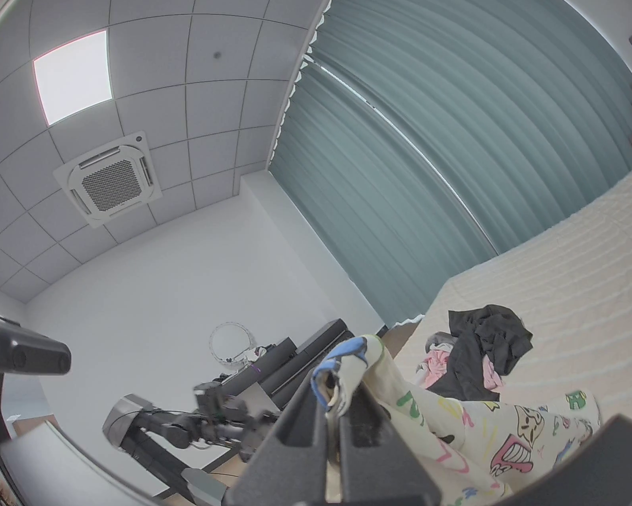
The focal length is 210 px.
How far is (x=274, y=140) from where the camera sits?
2.64 metres

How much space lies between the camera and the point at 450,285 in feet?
4.15

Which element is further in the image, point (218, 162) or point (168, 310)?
point (218, 162)

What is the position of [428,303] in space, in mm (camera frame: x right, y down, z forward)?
(1178, 527, 1946)

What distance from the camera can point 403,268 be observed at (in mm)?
2030

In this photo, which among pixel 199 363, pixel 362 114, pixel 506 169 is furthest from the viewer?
pixel 199 363

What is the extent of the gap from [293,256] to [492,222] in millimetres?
2168

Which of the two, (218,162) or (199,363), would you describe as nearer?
(199,363)

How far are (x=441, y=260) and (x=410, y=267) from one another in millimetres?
362

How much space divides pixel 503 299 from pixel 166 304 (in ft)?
9.81

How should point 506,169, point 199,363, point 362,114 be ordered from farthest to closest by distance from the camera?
point 199,363, point 362,114, point 506,169

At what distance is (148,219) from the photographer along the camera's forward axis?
88.70 inches

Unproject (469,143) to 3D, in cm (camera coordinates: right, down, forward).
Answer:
(104.7, -76.4, 110.0)

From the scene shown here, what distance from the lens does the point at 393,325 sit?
249.2 centimetres

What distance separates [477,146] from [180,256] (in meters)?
3.25

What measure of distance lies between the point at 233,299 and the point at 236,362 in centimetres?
75.5

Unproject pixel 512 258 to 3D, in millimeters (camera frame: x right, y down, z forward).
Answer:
(1083, 21, 847)

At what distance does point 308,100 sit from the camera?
76.42 inches

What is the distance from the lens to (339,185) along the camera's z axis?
2193 millimetres

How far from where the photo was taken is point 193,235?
259.4 centimetres

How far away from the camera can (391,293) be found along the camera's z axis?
2.29 m

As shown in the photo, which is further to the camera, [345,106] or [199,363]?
[199,363]

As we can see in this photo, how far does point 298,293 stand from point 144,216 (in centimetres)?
228.6
